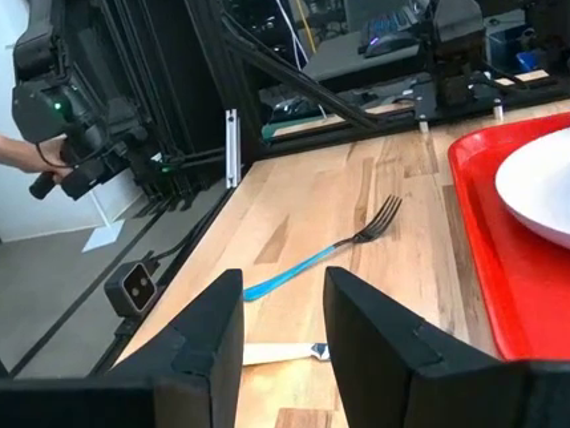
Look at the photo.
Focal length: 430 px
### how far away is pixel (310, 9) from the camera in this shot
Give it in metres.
3.430

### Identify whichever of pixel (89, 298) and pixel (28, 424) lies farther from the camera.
pixel (89, 298)

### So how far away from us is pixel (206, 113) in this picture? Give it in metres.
3.110

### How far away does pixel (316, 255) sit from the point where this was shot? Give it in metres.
0.481

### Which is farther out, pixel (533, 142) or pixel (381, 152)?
pixel (381, 152)

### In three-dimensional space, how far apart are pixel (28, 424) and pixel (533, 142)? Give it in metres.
0.549

